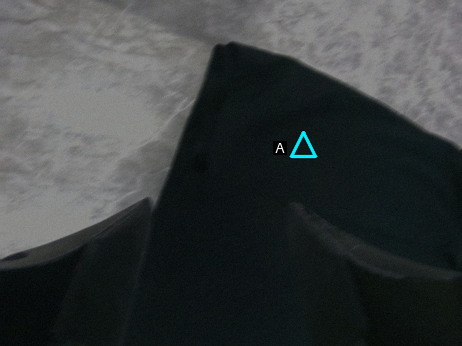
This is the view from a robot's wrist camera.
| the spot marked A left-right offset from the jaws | right 8 centimetres |
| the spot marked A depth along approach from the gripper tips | 13 centimetres |
